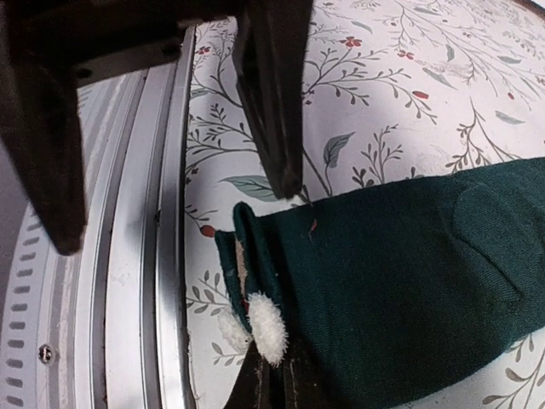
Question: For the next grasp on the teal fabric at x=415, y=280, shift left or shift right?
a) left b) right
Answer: b

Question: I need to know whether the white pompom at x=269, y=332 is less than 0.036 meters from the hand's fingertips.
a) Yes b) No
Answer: a

